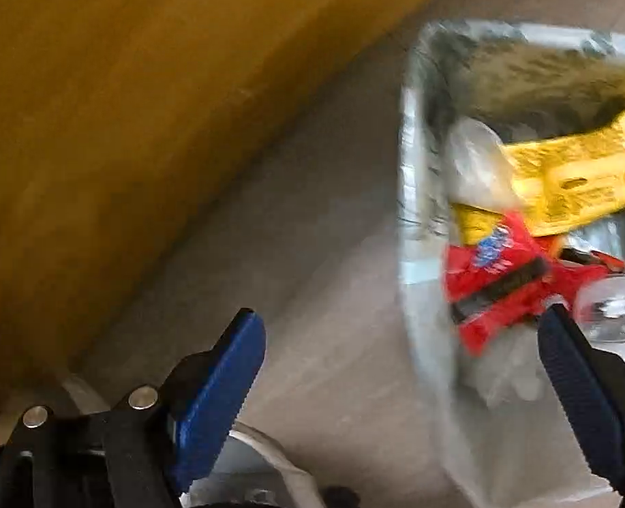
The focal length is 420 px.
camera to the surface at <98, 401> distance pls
452 mm

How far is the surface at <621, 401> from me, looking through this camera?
62 mm

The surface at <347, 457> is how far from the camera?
408 mm

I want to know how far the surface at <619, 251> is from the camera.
267 mm

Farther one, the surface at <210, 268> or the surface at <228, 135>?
The surface at <210, 268>

